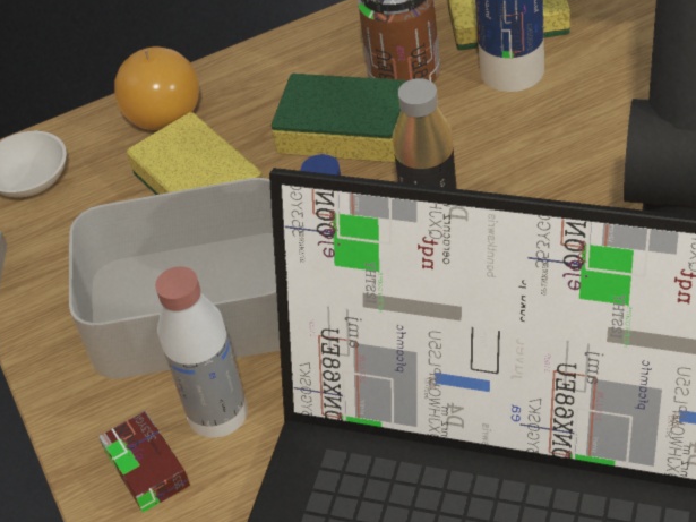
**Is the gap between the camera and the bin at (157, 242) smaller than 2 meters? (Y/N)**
Y.

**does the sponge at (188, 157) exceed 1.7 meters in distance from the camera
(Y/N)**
N.

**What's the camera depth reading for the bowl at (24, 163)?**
1.31 meters.

